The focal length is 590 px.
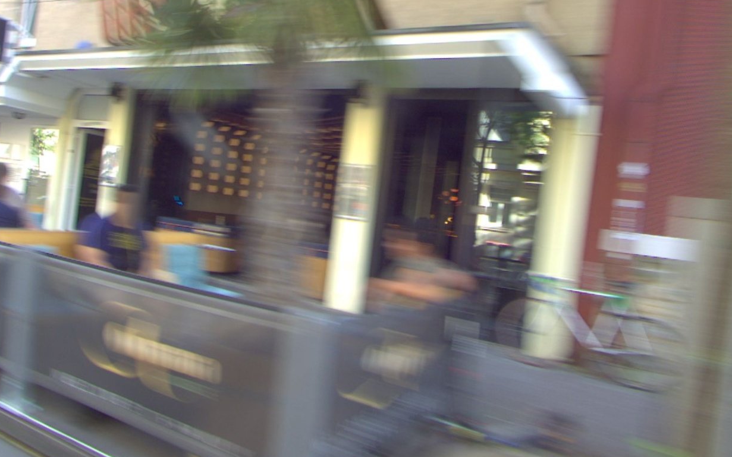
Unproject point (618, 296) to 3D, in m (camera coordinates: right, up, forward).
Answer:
(2.52, -0.65, 6.03)

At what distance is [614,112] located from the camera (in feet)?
20.6

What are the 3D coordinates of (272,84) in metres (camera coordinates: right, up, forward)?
(-0.48, 0.71, 2.94)

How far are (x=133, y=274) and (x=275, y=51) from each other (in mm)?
2115

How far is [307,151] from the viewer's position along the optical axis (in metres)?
2.95

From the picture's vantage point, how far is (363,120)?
25.4ft

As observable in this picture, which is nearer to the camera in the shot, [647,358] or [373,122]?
[647,358]

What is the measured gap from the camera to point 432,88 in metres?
7.31

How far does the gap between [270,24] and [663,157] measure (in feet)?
16.2

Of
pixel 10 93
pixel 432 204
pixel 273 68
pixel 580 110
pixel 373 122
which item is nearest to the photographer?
pixel 273 68

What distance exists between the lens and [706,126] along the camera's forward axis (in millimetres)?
5889

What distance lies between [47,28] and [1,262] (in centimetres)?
966

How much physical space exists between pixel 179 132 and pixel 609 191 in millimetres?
9380

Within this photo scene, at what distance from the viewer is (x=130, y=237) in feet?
13.8

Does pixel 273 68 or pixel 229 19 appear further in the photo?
pixel 273 68

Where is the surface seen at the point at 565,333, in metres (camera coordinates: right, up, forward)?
(2.09, -1.06, 6.31)

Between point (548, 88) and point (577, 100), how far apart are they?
0.91 meters

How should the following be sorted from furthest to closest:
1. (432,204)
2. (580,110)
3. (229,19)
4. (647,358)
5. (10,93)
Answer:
1. (432,204)
2. (10,93)
3. (580,110)
4. (647,358)
5. (229,19)

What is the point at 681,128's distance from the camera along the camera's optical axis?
19.6 ft

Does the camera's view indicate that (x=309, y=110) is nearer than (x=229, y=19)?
No

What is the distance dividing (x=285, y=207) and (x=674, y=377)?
4543 mm

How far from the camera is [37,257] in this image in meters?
3.26

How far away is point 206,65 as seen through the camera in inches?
135
